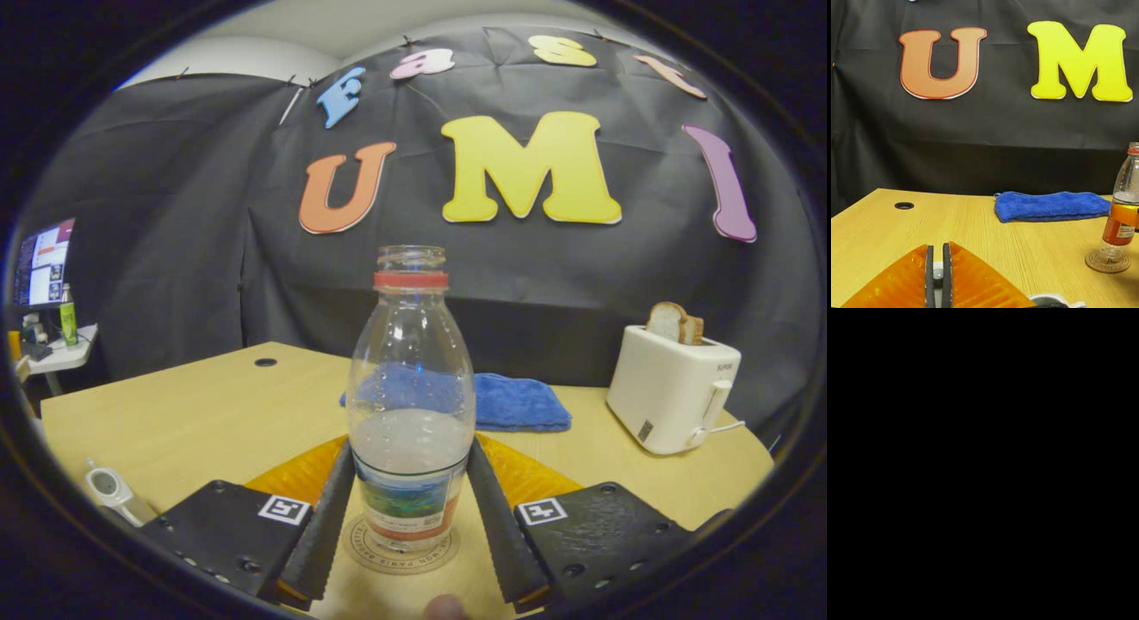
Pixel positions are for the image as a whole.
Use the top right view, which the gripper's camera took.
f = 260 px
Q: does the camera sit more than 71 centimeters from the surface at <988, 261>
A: nope
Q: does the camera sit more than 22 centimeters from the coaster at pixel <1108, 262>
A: yep
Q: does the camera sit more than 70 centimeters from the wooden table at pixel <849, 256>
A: nope
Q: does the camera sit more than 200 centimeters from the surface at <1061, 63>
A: nope
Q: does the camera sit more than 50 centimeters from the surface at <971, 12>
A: yep
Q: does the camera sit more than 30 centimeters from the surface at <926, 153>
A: yep
